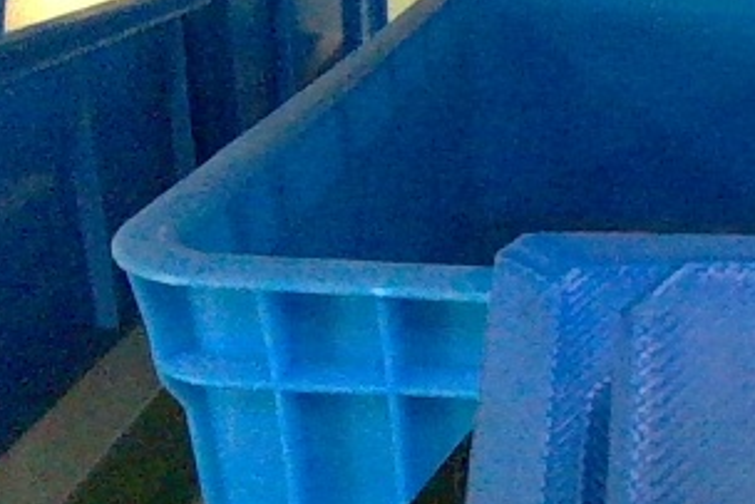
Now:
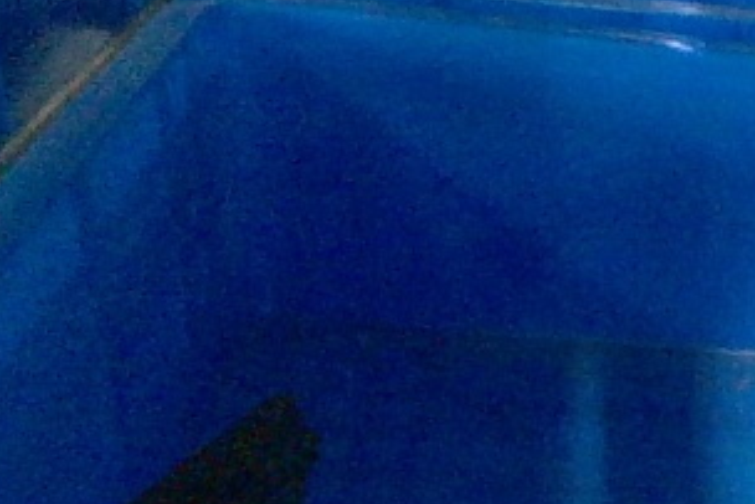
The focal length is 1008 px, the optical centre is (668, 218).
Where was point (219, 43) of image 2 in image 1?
[472, 3]
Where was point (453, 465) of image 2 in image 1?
hidden
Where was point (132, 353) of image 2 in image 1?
[437, 166]
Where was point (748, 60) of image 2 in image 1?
out of view
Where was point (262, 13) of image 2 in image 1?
out of view
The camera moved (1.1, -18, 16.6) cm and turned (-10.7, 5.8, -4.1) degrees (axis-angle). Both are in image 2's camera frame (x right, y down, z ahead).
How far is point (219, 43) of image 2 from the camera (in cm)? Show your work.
In image 1: (472, 3)
Lens distortion: small
Corrected for the turn = (472, 3) rotated by (10.7, -5.8, 4.1) degrees = (372, -232)
Parallax in y = -232 - 43 = -275 px
Pixels from centre = -232 - 218 = -450 px
Depth = (focal length * move down - pixels from centre * move ahead) / parallax = (1008 * (-18) - (-450) * 16.6) / (-275) = (-18144 - (-7470)) / (-275) = -10674 / (-275) = 38.8 cm
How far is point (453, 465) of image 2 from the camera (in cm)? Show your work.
In image 1: hidden, so can't triangulate
Depth: about 41.7 cm
